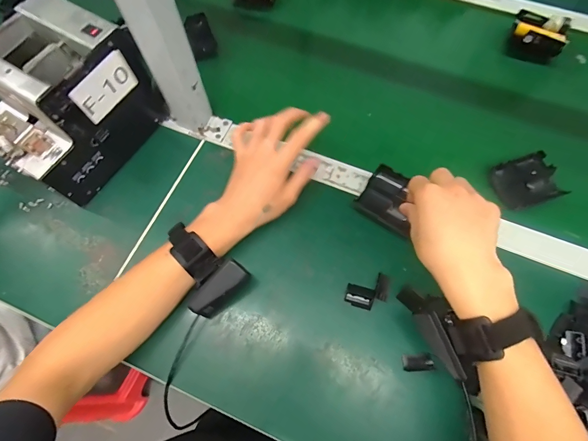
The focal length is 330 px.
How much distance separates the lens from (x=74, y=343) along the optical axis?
30.8 centimetres

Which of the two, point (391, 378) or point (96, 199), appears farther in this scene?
point (96, 199)

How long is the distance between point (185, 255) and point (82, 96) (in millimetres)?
205

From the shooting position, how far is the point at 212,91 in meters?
0.648

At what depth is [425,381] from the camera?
0.355 m

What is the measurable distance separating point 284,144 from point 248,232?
11.4cm

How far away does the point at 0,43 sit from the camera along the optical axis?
0.367 metres

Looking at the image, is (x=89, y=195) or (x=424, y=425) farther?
(x=89, y=195)

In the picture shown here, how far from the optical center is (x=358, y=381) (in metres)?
0.361

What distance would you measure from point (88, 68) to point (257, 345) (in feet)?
1.150

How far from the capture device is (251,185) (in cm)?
38.4

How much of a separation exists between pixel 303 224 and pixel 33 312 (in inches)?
13.35

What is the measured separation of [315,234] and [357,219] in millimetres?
57

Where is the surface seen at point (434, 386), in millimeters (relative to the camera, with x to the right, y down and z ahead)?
(151, 178, 352)

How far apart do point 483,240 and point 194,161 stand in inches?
14.50

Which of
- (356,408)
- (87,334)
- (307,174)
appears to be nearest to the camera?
(87,334)

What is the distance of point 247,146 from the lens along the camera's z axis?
401 mm

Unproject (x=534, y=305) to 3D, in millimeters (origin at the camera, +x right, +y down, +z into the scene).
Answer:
(297, 105, 405)

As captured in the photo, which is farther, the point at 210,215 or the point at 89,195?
the point at 89,195

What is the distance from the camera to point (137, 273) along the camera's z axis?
35.5 cm

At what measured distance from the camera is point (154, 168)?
0.456 m

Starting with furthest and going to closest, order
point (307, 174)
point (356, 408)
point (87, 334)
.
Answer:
1. point (307, 174)
2. point (356, 408)
3. point (87, 334)

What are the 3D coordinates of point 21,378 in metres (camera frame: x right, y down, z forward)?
(-0.234, 0.136, 0.282)
